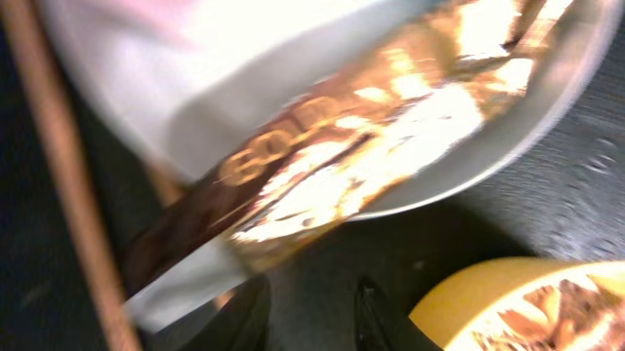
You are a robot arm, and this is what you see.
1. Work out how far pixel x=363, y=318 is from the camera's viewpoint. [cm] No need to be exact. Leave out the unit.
8
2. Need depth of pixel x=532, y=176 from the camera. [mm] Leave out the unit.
126
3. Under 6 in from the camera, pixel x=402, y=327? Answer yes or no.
yes
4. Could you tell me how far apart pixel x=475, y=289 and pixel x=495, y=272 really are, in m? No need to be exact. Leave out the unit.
0.01
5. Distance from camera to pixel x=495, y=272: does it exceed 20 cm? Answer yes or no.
no
